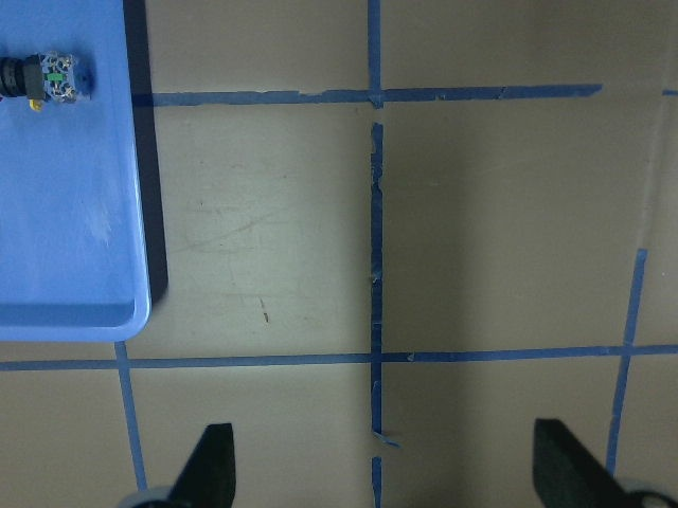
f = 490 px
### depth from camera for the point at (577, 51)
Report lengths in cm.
39.4

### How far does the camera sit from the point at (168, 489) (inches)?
20.0

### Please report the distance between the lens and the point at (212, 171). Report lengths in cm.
41.7

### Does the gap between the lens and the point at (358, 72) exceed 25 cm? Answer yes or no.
yes

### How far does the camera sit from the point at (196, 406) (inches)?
18.9

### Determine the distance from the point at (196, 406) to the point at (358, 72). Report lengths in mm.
345

